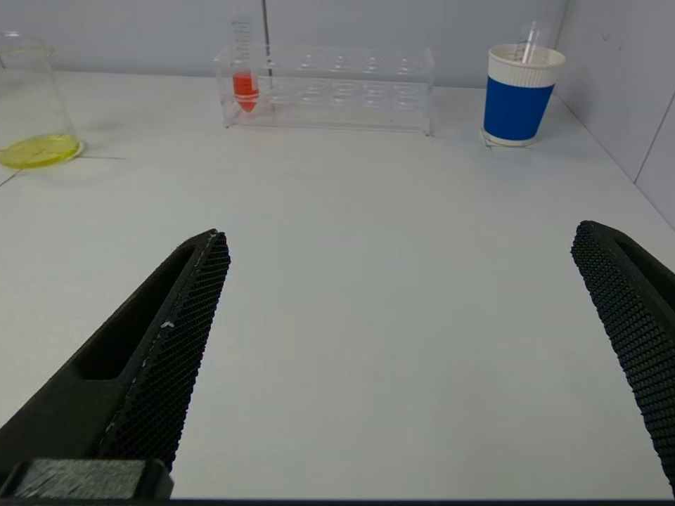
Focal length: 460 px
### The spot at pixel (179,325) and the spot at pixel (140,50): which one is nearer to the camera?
the spot at pixel (179,325)

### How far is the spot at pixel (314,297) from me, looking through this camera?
about 0.310 meters

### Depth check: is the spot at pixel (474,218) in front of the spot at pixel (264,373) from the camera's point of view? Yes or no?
no

